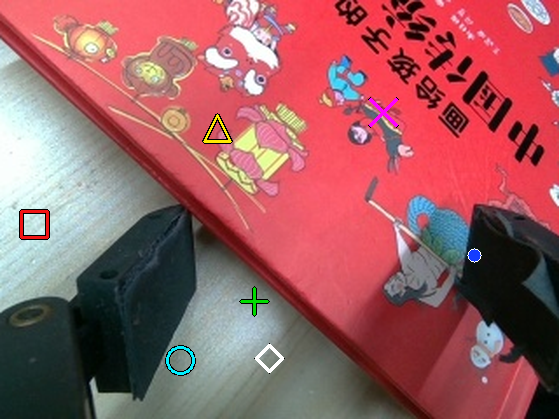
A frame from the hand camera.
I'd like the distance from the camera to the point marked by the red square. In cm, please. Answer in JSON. {"value_cm": 9.9}
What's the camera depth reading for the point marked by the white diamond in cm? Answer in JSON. {"value_cm": 10.6}
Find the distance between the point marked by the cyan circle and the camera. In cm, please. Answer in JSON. {"value_cm": 10.0}
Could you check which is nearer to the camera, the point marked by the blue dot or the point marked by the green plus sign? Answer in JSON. {"value": "point marked by the blue dot"}
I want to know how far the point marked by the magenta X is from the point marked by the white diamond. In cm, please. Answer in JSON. {"value_cm": 7.6}
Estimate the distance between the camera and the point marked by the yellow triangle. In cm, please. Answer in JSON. {"value_cm": 9.0}
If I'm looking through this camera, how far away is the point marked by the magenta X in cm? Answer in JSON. {"value_cm": 10.5}
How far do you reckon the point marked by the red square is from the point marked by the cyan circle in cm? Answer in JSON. {"value_cm": 5.1}
